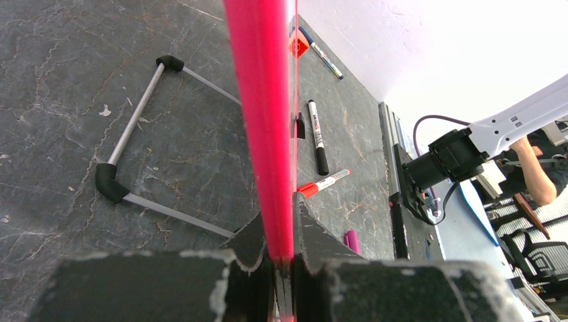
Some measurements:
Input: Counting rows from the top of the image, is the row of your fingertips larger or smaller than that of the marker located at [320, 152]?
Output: Larger.
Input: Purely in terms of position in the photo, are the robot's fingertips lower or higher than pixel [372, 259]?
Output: Higher.
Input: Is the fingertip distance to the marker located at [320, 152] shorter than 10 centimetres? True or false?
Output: False.
